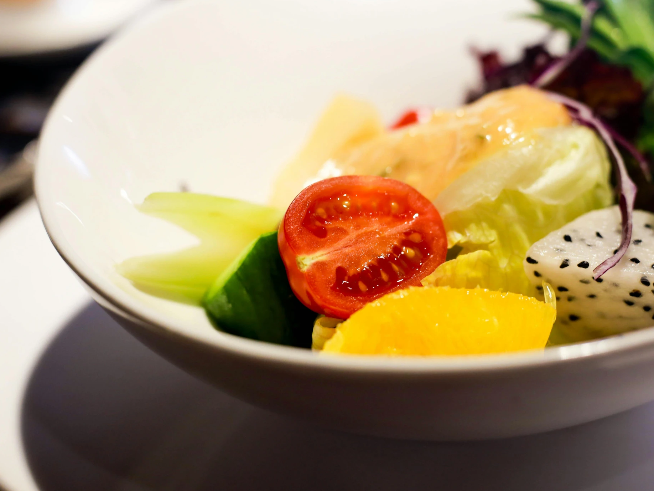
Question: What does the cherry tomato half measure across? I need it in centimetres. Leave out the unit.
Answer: 3.3

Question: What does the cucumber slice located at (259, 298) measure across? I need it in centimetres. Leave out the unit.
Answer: 2.2

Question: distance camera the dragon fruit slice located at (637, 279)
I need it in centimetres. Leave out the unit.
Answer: 20.8

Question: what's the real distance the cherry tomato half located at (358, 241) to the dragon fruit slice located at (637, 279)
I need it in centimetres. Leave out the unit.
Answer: 5.6

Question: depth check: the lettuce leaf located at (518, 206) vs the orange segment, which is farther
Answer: lettuce leaf

